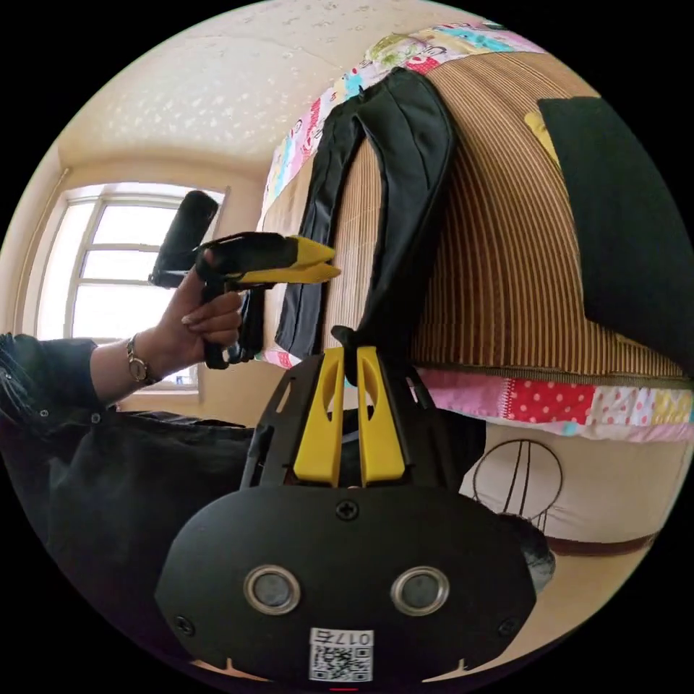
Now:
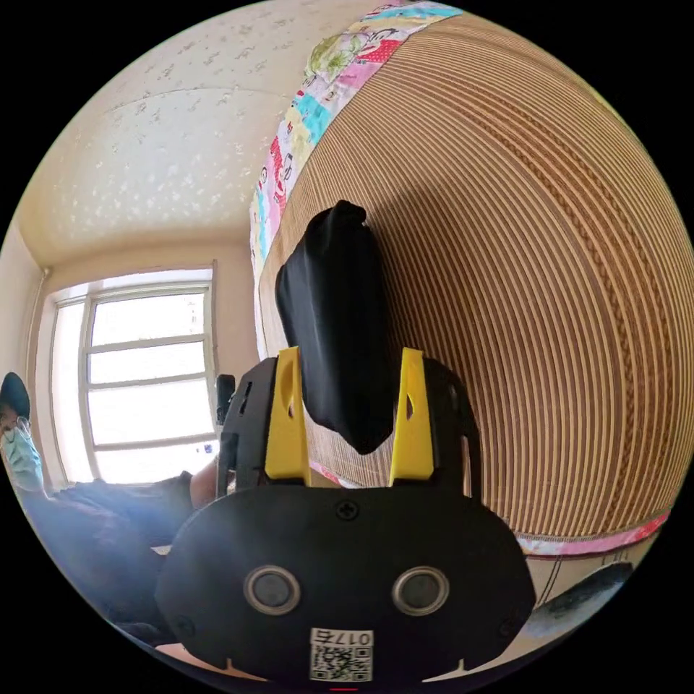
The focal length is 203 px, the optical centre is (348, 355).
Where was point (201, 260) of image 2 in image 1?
[216, 184]
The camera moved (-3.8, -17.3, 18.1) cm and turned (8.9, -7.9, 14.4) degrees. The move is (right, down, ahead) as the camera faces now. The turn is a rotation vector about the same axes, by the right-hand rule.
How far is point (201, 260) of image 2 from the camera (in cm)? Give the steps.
In image 1: (216, 184)
Lens distortion: too large to triangulate
Depth by eye ~ 125.9 cm
